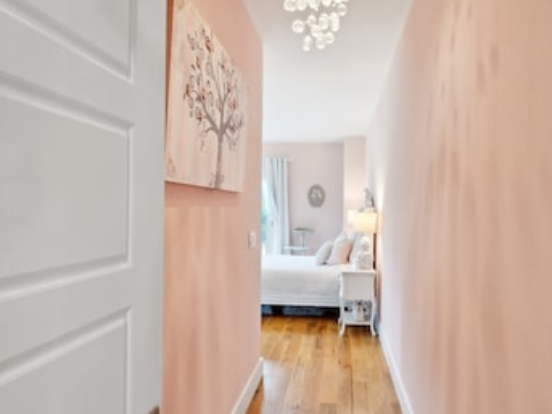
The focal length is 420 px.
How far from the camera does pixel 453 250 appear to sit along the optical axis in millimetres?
1594

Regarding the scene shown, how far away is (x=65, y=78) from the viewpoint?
696 millimetres

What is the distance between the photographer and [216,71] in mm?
1903

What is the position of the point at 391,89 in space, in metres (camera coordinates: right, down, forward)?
(1.02, -1.02, 3.52)

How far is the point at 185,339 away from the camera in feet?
5.71

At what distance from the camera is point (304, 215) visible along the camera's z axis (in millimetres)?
8123

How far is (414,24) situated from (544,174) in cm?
191

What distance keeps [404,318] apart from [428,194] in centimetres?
111

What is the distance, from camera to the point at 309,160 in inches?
318

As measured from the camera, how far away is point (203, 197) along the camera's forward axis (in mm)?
1918

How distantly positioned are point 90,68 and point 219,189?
133cm

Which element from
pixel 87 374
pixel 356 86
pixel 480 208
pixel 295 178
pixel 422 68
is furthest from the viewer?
pixel 295 178

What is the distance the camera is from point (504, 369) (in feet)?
3.50

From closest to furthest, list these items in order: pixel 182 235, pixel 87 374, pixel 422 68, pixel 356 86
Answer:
pixel 87 374, pixel 182 235, pixel 422 68, pixel 356 86

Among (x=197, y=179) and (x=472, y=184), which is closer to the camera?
(x=472, y=184)

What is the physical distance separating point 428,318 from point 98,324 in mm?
1692

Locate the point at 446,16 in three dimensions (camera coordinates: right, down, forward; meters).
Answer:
(0.73, -0.81, 1.70)

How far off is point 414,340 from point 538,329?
164 centimetres

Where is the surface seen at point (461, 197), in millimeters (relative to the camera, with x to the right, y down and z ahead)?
(696, -36, 1486)

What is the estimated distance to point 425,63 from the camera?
215 cm

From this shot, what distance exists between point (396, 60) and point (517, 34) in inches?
91.9

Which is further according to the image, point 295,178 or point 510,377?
point 295,178
